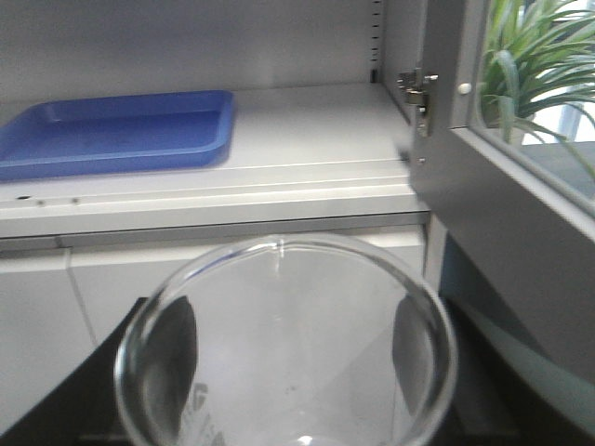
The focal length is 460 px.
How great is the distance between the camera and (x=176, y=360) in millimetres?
105

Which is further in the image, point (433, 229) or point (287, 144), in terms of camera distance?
point (287, 144)

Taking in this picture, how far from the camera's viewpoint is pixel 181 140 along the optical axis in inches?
26.41

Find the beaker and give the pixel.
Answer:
(284, 316)

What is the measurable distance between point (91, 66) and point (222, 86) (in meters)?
0.24

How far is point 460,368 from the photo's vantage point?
0.09 meters

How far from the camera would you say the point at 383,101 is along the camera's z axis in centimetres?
78.9

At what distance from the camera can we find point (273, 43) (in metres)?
0.86

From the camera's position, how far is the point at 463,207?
0.40m

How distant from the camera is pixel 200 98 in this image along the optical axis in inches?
30.85

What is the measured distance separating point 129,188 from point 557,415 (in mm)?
538

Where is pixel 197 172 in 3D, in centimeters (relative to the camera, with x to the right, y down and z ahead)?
(-12.5, -4.5, 58.0)

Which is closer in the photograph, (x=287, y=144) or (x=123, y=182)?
(x=123, y=182)

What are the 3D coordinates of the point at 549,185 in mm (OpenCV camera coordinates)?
(169, -15, 311)

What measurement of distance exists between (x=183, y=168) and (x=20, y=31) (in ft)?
1.67

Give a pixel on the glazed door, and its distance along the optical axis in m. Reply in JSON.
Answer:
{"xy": [503, 186], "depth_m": 0.337}

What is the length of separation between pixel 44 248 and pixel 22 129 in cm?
26.4

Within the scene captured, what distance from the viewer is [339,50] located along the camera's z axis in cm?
87.3

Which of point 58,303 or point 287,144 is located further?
point 287,144
